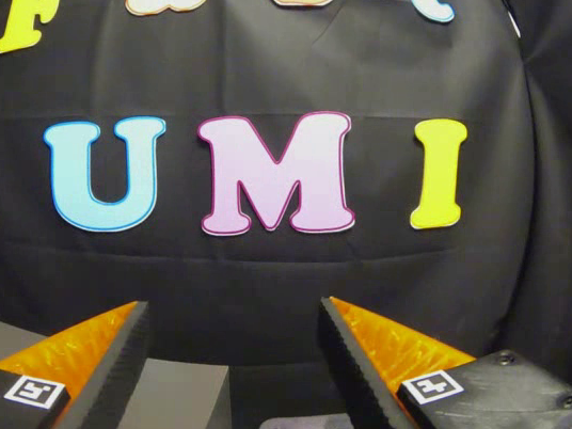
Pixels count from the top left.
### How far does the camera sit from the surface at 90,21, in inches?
21.2 in

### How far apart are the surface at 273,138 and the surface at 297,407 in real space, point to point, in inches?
28.6 in

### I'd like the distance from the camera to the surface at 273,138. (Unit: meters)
0.625 m

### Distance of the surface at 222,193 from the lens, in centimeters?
63.9 cm

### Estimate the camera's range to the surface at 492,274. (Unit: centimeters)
72.2 cm

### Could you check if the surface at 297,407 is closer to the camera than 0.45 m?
nope

